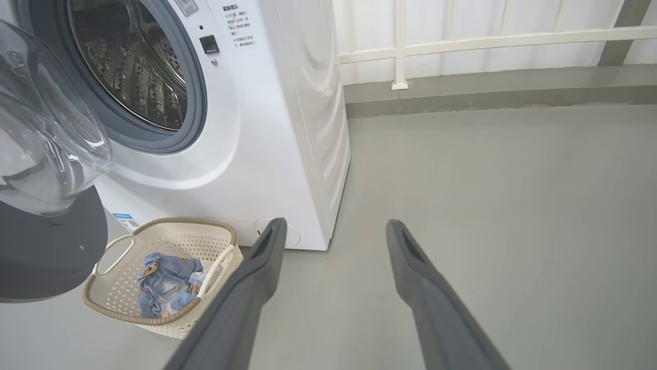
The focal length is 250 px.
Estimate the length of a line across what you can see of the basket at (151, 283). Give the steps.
True span ~ 22.7 cm
Opposite edges: (124, 321), (199, 219)
Span in pixels = sqrt((199 - 124)**2 + (321 - 219)**2) = 127 px
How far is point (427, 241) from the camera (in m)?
0.56
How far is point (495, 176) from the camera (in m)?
0.67
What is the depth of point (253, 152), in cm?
42.0
